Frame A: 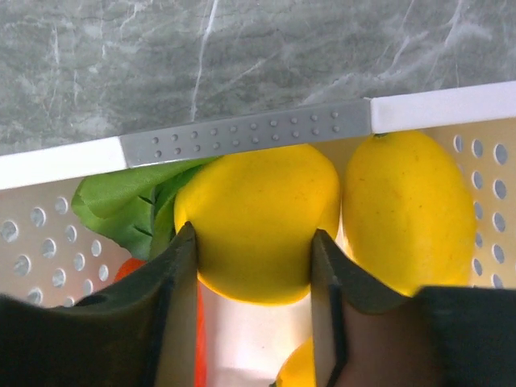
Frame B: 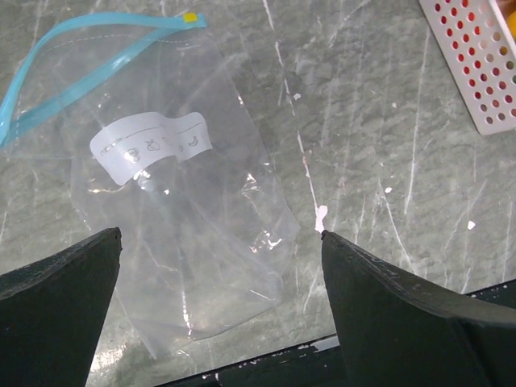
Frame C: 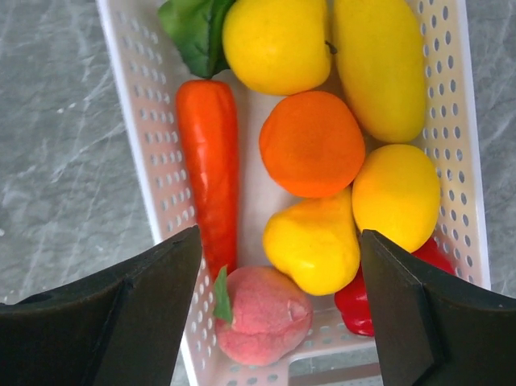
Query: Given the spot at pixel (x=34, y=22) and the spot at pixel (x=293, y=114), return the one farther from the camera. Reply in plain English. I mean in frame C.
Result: As for the spot at pixel (x=34, y=22) and the spot at pixel (x=293, y=114), the farther away is the spot at pixel (x=34, y=22).
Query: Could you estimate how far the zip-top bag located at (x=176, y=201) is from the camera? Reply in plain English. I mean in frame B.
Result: The zip-top bag located at (x=176, y=201) is at a depth of 34.8 centimetres.
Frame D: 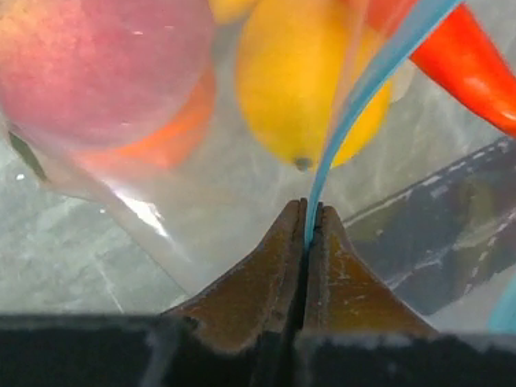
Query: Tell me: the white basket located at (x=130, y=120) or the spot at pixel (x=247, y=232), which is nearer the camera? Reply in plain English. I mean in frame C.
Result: Of the spot at pixel (x=247, y=232) and the white basket located at (x=130, y=120), the one nearer the lens is the white basket located at (x=130, y=120).
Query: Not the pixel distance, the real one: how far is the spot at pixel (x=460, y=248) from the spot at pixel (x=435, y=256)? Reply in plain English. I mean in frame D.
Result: The straight-line distance between the spot at pixel (x=460, y=248) and the spot at pixel (x=435, y=256) is 2.2 centimetres.
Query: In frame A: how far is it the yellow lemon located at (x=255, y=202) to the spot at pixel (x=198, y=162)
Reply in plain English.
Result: distance from the yellow lemon located at (x=255, y=202) to the spot at pixel (x=198, y=162) is roughly 2.9 centimetres
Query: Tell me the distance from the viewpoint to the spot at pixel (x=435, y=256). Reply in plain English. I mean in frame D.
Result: The spot at pixel (x=435, y=256) has a depth from the camera of 42.8 centimetres.
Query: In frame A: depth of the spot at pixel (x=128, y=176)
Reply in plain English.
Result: The spot at pixel (x=128, y=176) lies at roughly 13.7 centimetres from the camera.
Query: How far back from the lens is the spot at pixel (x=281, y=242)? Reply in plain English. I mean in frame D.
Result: Along the camera's viewing axis, the spot at pixel (x=281, y=242) is 11.4 centimetres out.
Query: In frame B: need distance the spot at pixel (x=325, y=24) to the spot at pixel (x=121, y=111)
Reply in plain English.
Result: The distance separating the spot at pixel (x=325, y=24) and the spot at pixel (x=121, y=111) is roughly 23.8 centimetres.
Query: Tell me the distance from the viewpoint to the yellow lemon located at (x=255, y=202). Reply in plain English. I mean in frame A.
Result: Looking through the camera, the yellow lemon located at (x=255, y=202) is about 13.2 centimetres away.
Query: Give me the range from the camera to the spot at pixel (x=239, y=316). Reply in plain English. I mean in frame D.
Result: The spot at pixel (x=239, y=316) lies at roughly 8.2 centimetres from the camera.
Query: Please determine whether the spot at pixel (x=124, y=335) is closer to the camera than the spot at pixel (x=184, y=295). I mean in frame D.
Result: yes
